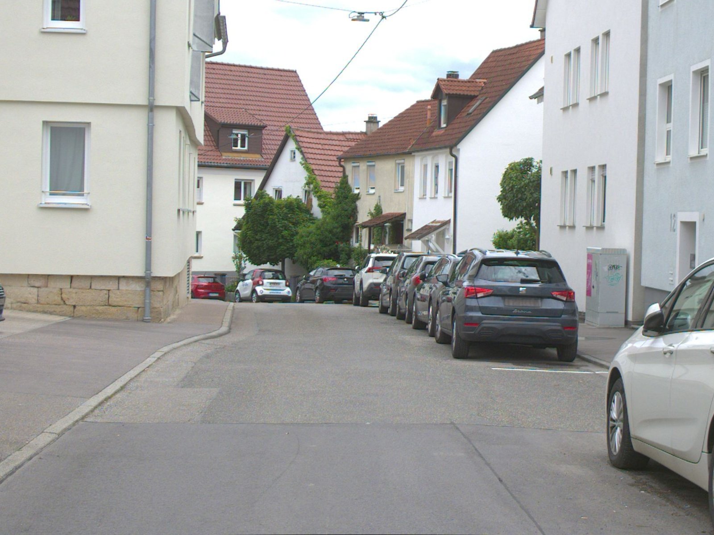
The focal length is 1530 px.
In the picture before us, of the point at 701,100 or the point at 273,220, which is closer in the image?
the point at 701,100

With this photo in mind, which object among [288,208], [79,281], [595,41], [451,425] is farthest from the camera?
[288,208]

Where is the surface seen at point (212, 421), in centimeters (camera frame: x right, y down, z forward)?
(-124, 132, 1311)

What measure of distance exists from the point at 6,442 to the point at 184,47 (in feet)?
53.8

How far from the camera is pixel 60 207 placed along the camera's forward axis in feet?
87.0

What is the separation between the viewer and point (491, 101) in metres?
59.4

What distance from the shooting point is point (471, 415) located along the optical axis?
44.8ft

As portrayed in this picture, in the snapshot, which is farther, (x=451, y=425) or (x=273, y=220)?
(x=273, y=220)

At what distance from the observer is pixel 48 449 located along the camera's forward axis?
35.9ft

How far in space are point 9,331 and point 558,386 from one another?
28.9 ft

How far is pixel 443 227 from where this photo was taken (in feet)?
190

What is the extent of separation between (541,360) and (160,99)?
29.5ft

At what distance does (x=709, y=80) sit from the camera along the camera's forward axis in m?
24.6

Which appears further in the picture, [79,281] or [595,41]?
[595,41]

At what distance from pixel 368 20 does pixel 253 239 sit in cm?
3483

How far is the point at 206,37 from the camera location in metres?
29.7

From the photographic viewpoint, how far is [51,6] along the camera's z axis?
26428 mm

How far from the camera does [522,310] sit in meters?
20.7

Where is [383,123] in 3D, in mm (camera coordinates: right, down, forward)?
(1307, -7210, 77003)

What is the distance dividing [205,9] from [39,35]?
3625mm

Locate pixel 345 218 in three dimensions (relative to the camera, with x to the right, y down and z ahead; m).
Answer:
(-0.54, -2.18, 68.69)

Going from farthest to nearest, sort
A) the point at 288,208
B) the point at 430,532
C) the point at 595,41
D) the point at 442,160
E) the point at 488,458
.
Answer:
the point at 288,208, the point at 442,160, the point at 595,41, the point at 488,458, the point at 430,532

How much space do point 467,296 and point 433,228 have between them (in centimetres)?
4056
